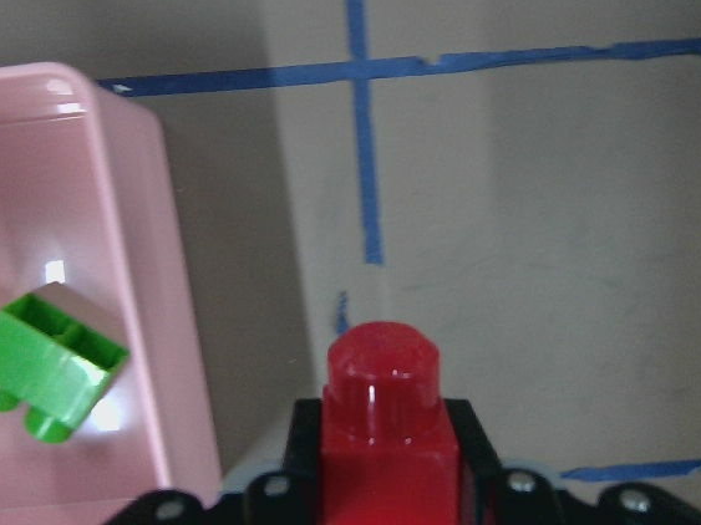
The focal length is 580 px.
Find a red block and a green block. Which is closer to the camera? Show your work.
Red block: at (390, 444), depth ≈ 13.0 cm
Green block: at (39, 357), depth ≈ 28.8 cm
Depths: 13.0 < 28.8
Answer: red block
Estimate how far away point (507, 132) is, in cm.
30.6
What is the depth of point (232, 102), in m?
0.304
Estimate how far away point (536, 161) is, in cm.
30.8
